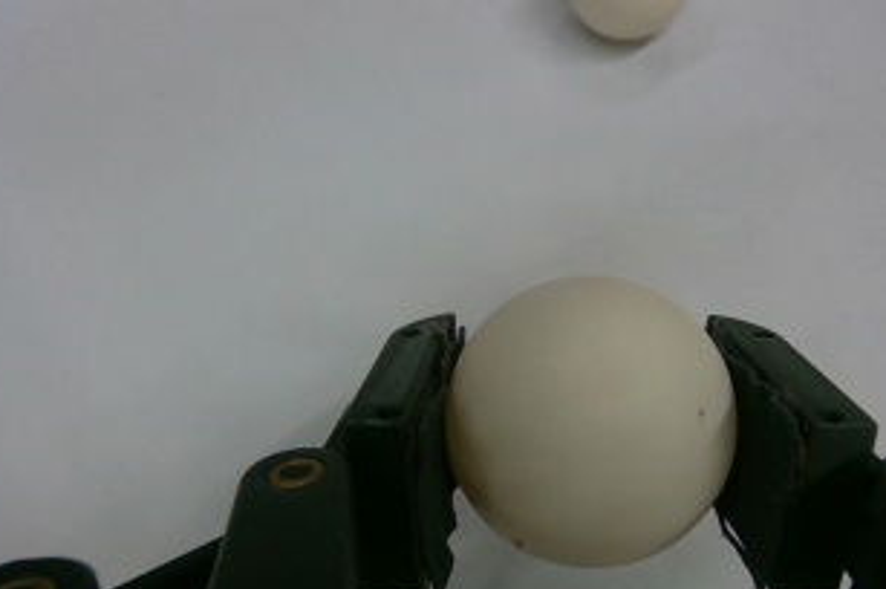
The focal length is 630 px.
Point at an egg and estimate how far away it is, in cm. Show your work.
Location: (593, 420)
Edge pixels: (590, 278), (590, 567)
Size in pixels = 567 - 278 = 289 px
Physical size ~ 3.8 cm
Depth = focal length * physical size / size in pixels = 630 * 3.8 / 289 = 8.3 cm
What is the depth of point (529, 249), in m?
0.172
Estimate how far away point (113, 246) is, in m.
0.168
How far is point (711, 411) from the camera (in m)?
0.082
